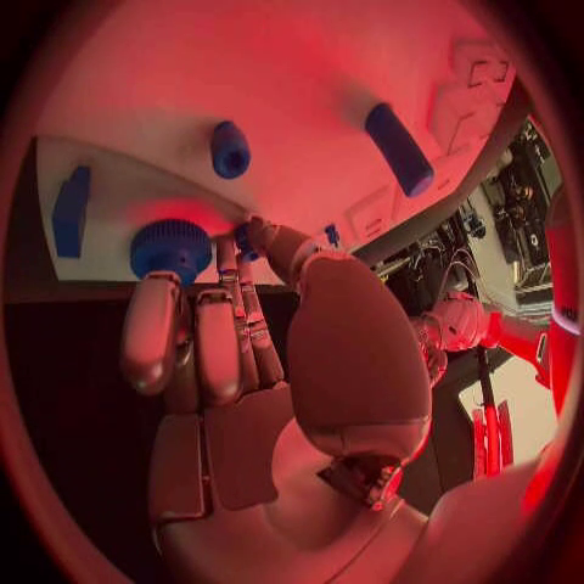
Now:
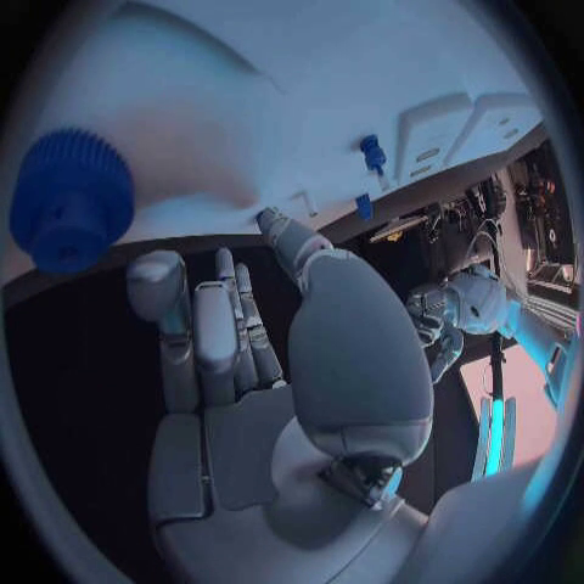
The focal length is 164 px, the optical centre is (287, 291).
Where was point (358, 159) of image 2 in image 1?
[325, 237]
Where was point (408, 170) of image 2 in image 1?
[363, 235]
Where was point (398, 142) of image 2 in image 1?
[350, 223]
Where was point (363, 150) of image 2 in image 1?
[326, 232]
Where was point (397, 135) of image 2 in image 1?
[347, 220]
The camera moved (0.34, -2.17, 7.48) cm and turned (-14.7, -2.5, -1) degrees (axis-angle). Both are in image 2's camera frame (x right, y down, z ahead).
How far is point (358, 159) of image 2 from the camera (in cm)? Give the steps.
Match in image 1: (325, 237)
Lens distortion: too large to triangulate
Estimated depth ≈ 10.5 cm
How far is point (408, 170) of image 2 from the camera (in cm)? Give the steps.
Match in image 1: (363, 235)
Lens distortion: too large to triangulate
Estimated depth ≈ 12.3 cm
